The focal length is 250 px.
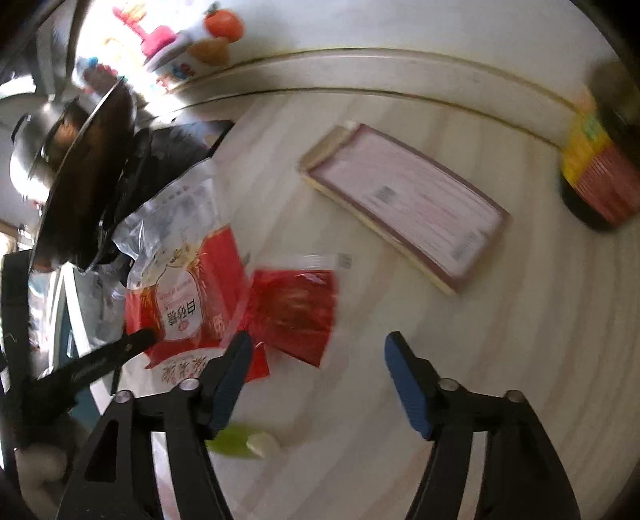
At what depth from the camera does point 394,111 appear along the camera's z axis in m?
0.18

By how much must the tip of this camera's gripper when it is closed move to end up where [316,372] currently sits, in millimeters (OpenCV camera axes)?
(-3, 26, 21)

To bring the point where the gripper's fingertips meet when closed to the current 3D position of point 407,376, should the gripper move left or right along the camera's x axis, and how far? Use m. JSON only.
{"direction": "right", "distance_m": 0.033}

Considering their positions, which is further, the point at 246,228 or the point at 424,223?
the point at 246,228

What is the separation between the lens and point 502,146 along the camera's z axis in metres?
0.14

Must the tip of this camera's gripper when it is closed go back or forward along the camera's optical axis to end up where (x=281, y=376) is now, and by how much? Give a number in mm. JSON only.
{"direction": "forward", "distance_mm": 28}

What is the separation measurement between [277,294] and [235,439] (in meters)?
0.12

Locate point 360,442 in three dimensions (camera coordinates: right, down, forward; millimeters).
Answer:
(26, 104, 128)

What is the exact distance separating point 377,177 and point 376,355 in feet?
0.35

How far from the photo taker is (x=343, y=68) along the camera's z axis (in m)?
0.18

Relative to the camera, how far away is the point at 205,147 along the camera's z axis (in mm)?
266

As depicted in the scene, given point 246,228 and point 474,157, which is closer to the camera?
point 474,157

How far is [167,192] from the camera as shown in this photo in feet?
0.71

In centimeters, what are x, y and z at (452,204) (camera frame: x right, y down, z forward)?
(7.6, -3.9, 12.5)

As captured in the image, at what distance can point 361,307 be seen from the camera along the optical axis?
151 mm

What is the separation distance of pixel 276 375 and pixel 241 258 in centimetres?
9.4

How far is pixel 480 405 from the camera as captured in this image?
0.07 metres

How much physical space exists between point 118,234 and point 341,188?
255 millimetres

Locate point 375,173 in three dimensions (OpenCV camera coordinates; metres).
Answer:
(0.036, -0.063, 0.146)

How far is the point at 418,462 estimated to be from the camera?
0.11 m

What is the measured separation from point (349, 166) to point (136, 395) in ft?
1.07

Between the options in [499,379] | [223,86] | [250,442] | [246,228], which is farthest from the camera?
[223,86]

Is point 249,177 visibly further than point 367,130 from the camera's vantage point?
Yes

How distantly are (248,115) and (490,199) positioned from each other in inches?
10.85

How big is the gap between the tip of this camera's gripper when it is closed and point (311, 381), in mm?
39

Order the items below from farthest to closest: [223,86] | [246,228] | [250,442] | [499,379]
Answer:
1. [223,86]
2. [246,228]
3. [250,442]
4. [499,379]

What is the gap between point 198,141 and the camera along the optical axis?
0.915 feet
